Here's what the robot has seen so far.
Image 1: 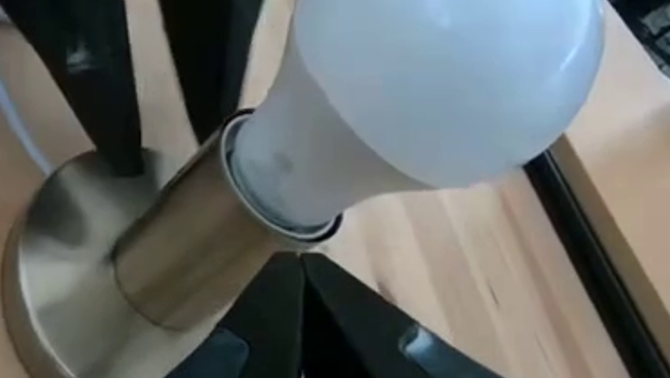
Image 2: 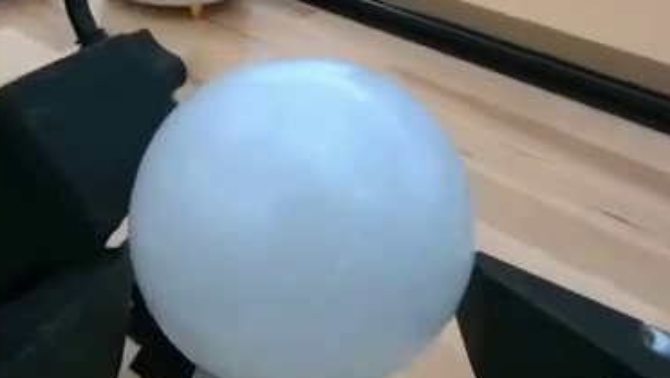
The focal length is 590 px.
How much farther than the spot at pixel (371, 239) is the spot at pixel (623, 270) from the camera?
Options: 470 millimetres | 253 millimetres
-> 253 millimetres
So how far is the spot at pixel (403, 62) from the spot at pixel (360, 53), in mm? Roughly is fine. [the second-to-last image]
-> 7 millimetres
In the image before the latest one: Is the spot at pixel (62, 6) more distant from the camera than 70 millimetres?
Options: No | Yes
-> Yes
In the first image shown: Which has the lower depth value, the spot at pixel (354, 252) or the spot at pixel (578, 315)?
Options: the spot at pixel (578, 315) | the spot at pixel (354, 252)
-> the spot at pixel (354, 252)
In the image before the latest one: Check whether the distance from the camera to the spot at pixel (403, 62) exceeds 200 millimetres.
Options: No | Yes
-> No
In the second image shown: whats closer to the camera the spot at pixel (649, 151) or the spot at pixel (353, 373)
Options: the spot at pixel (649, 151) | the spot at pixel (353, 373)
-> the spot at pixel (353, 373)
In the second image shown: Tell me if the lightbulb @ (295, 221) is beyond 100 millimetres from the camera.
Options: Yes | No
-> No
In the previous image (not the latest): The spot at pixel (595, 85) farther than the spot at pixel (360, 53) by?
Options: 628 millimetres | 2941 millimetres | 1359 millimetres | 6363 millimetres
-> 628 millimetres
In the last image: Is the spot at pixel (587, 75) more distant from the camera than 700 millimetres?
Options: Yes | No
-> No
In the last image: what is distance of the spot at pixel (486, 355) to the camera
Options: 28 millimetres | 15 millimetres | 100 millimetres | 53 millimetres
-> 100 millimetres
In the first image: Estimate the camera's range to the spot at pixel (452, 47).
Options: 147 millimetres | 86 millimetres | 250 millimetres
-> 86 millimetres
